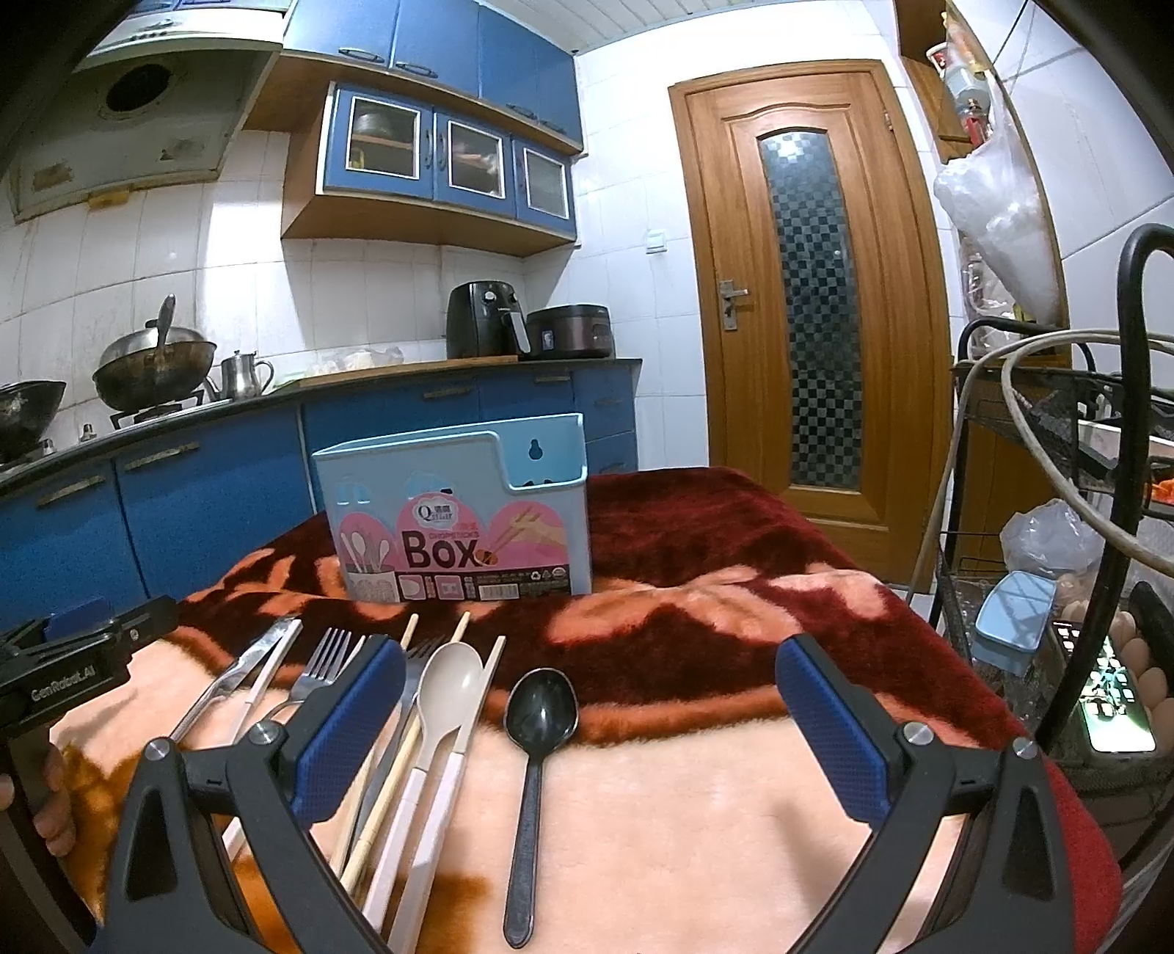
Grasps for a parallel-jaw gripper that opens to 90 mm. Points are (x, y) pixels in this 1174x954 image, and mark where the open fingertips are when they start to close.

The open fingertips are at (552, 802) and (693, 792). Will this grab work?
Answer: No

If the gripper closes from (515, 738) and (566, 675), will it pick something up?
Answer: No

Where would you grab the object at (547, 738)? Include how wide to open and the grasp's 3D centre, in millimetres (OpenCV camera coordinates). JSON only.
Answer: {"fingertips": [[482, 721], [606, 719]], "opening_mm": 51, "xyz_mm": [-18, 86, 168]}

